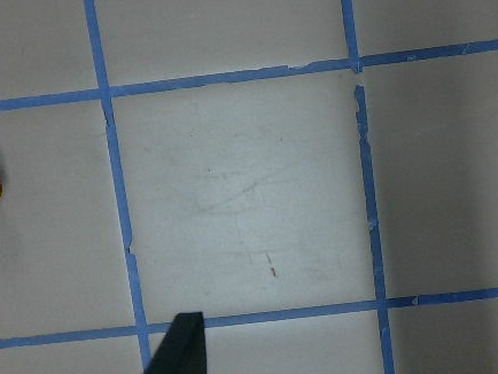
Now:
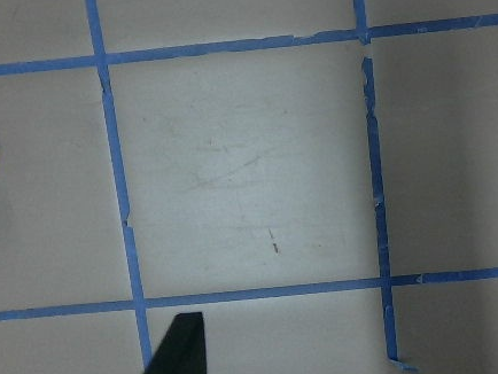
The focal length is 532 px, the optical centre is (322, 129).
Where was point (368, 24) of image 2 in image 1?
[360, 53]
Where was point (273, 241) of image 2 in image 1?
[271, 265]
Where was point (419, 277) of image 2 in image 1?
[414, 298]
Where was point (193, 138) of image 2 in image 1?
[192, 166]
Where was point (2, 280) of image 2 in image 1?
[9, 307]
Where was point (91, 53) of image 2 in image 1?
[95, 86]
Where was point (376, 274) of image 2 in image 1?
[372, 297]
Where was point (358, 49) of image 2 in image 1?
[350, 78]
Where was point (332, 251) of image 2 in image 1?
[329, 275]
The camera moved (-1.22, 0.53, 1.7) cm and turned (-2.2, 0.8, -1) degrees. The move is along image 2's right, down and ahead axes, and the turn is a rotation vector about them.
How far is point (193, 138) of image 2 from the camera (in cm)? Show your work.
Same point in image 1: (192, 166)
Lens distortion: small
With the camera's turn undone = (192, 166) rotated by (2.2, -0.8, 1) degrees = (184, 143)
Disparity in x = 184 - 193 = -9 px, too small to triangulate
Depth by eye: about 49.8 cm
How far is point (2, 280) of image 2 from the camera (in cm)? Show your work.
Same point in image 1: (9, 307)
Lens distortion: small
With the camera's turn undone = (9, 307) rotated by (2.2, -0.8, 1) degrees = (0, 280)
Disparity in x = 0 - 2 = -2 px, too small to triangulate
Depth by eye: about 52.0 cm
